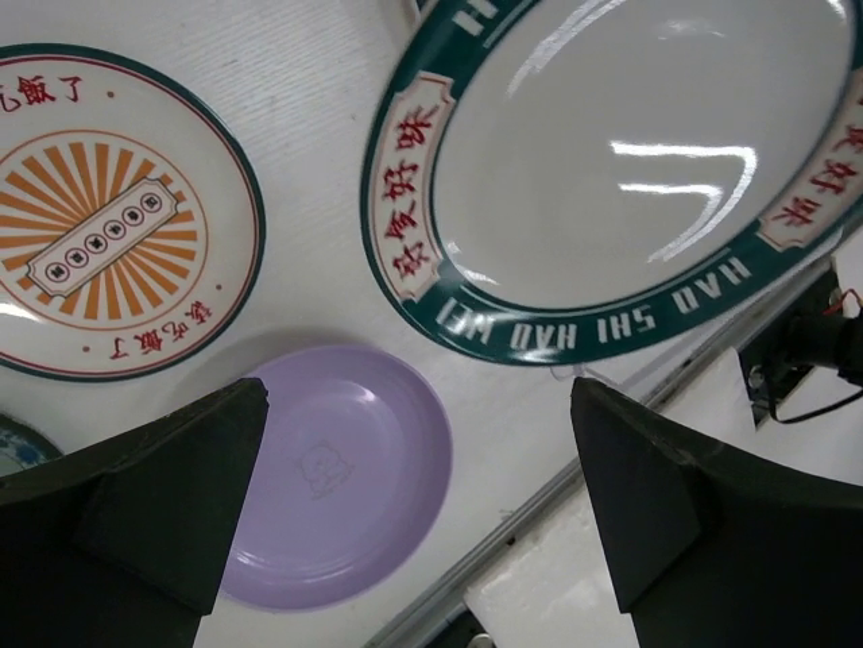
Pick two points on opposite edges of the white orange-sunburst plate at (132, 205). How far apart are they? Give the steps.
True span ≈ 17.5 cm
Edges: (132, 61), (132, 375)
Apparent span = 375 − 61 = 314 px
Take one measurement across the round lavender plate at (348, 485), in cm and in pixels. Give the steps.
True span ≈ 19.3 cm
Edges: (325, 605), (362, 347)
Apparent span = √((362 − 325)² + (605 − 347)²) = 261 px
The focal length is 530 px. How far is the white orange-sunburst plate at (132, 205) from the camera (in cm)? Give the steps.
Depth = focal length × true span ÷ apparent span = 530 × 17.5 ÷ 314 = 29.5 cm
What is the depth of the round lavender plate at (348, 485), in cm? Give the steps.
Depth = focal length × true span ÷ apparent span = 530 × 19.3 ÷ 261 = 39.2 cm
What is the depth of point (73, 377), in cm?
30.0
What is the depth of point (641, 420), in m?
0.11
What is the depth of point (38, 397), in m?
0.30
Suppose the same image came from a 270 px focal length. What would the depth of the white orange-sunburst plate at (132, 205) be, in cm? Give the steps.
Depth = focal length × true span ÷ apparent span = 270 × 17.5 ÷ 314 = 15.0 cm
